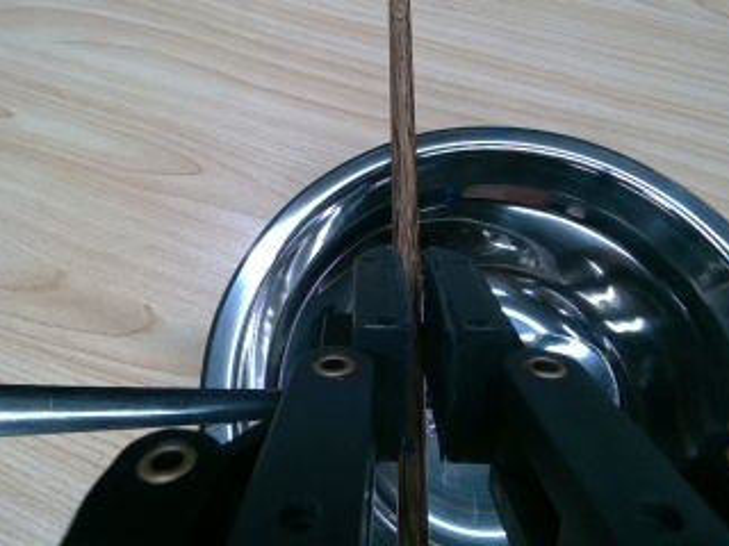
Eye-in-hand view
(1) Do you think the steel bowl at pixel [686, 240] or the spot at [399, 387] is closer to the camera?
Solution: spot at [399, 387]
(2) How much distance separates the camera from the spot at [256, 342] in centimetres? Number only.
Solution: 12.1
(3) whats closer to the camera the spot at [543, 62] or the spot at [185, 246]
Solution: spot at [185, 246]
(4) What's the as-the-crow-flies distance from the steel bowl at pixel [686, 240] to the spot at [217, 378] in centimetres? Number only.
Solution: 12.0
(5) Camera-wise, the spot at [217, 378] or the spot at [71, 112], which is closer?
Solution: spot at [217, 378]
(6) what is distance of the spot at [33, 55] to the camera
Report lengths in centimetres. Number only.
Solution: 24.1
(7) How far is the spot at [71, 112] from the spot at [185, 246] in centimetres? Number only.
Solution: 9.6
